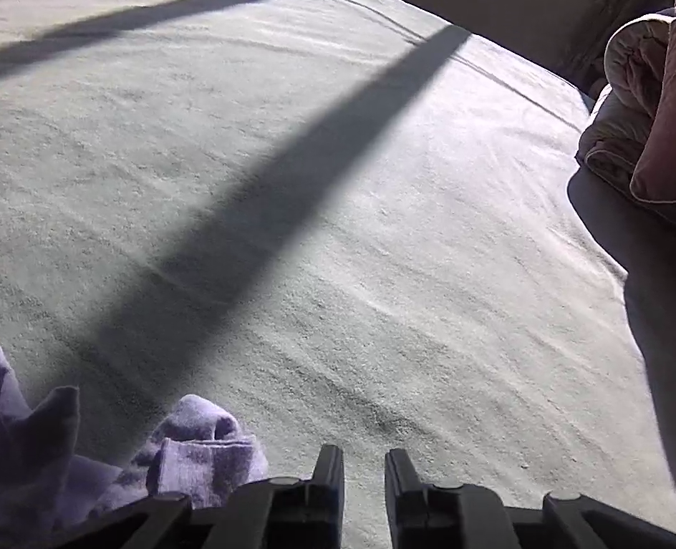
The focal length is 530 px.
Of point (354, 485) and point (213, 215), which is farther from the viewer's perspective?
point (213, 215)

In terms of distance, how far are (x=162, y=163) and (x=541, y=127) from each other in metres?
0.591

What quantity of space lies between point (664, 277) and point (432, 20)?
89.3 cm

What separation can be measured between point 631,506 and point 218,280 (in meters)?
0.256

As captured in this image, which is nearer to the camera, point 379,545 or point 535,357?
point 379,545

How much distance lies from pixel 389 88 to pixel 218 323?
1.452 feet

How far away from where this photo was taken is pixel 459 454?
23.4cm

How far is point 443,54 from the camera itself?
2.834 ft

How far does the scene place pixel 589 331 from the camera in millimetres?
349

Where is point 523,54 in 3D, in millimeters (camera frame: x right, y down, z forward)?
(779, -960, 2058)

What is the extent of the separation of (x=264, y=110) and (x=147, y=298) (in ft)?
0.811

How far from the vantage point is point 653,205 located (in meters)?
0.604

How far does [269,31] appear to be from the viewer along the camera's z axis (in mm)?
627

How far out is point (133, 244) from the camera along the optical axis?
268 millimetres

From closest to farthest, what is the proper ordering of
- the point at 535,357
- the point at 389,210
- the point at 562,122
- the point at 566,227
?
the point at 535,357
the point at 389,210
the point at 566,227
the point at 562,122

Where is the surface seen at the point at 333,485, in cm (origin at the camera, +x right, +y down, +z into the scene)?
(-0.1, 4.2, 10.1)

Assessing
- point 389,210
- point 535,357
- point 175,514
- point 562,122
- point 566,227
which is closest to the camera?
point 175,514

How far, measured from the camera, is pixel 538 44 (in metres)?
2.018

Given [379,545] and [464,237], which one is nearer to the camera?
[379,545]

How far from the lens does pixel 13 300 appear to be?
21.4 centimetres

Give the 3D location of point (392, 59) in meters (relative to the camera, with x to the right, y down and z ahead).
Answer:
(0.074, -0.307, 0.715)

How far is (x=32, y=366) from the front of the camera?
0.638 ft

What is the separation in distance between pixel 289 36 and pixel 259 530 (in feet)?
2.161
